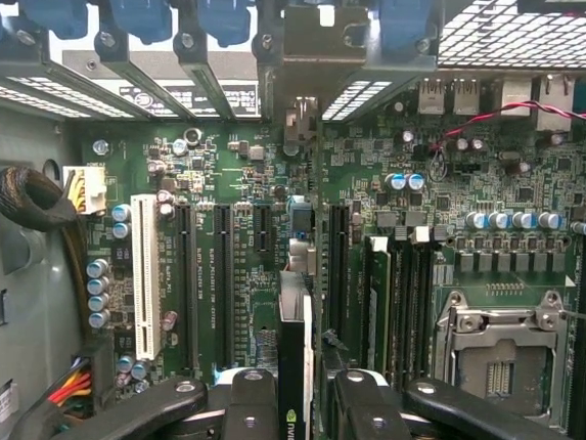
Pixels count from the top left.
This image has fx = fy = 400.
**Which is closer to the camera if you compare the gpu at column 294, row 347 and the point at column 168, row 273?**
the gpu at column 294, row 347

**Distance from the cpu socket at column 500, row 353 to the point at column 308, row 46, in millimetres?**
~209 mm

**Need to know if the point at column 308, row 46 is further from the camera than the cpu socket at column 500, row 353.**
no

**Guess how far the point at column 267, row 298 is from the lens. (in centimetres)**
~22.2 cm

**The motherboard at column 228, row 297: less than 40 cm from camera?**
yes

